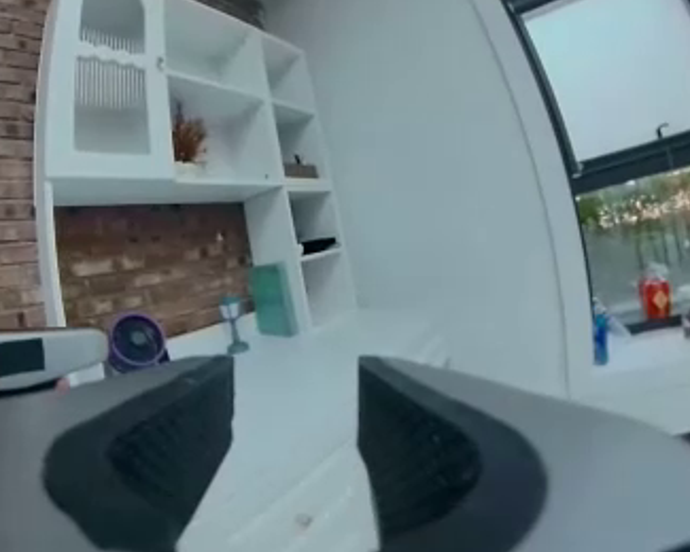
<question>How far does the camera sit from point [313, 177]? Roughly is fine. Don't use digits.</question>
<answer>One thousand two hundred twenty-nine millimetres</answer>
<question>Estimate the camera's range to point [117, 71]. Roughly is fine. Don't use digits.</question>
<answer>Five hundred fifty-three millimetres</answer>
<question>Find the distance between point [162, 257] and the camera. Roughly is fine. Don't use digits.</question>
<answer>Nine hundred forty-eight millimetres</answer>
<question>how far past point [18, 357] is point [550, 75], depth-wise
Roughly is fine. Don't use digits.</question>
<answer>Nine hundred eighty-one millimetres</answer>
<question>Distance between point [162, 257] and point [52, 11] please
Roughly is fine. Don't use digits.</question>
<answer>Eight hundred thirty-one millimetres</answer>
<question>What distance separates point [64, 56] from the camera? Roughly is fine. Don't use digits.</question>
<answer>Four hundred fifteen millimetres</answer>
